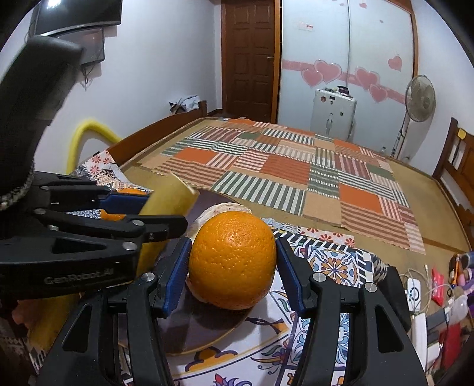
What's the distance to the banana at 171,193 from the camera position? 14 cm
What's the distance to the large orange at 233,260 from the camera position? 9 cm
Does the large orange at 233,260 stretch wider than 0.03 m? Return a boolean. true
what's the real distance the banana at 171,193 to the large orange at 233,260 8 cm
